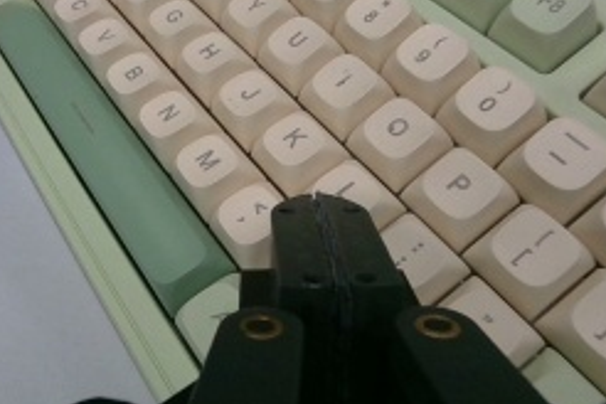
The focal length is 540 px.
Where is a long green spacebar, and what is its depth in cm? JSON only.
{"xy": [178, 257], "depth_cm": 11.8}
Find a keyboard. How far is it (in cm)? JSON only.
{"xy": [235, 60], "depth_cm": 14.1}
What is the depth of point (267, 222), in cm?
11.6
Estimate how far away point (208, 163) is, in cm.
12.7
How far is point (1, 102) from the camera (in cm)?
16.0
